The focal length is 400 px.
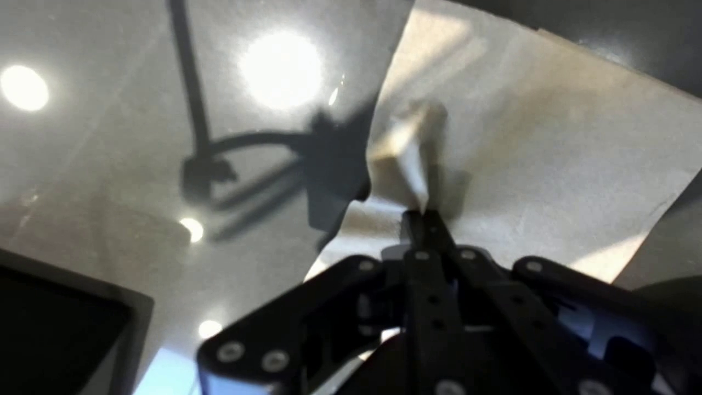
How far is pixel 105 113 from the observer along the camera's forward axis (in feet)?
0.509

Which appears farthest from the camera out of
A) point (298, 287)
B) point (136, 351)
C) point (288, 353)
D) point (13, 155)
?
point (136, 351)

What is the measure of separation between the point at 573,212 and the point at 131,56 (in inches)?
7.25

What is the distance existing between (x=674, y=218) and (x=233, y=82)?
18.6 cm

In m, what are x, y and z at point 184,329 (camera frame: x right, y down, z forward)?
(-0.082, 0.063, 0.195)

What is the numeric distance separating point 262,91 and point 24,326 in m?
0.132

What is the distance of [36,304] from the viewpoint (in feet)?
0.556

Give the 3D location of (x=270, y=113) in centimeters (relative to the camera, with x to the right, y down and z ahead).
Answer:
(-3.2, -3.3, 15.4)

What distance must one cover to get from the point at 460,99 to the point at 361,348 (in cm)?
9.5

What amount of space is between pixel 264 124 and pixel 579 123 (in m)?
0.121

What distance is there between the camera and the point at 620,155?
0.158 meters

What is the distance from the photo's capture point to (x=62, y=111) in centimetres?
15.5

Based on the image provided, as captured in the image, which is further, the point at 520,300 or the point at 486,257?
the point at 486,257

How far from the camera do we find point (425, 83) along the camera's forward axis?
14.7 centimetres

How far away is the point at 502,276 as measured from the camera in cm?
11.6

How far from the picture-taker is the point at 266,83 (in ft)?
0.491

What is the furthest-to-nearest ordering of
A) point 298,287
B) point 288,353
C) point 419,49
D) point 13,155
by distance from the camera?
point 13,155 > point 419,49 > point 298,287 > point 288,353

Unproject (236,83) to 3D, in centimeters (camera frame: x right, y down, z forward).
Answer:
(-4.3, -4.3, 15.0)

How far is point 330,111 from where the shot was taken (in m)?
0.153

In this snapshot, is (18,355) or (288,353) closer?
(288,353)

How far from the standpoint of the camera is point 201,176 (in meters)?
0.165

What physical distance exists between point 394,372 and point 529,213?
0.113m
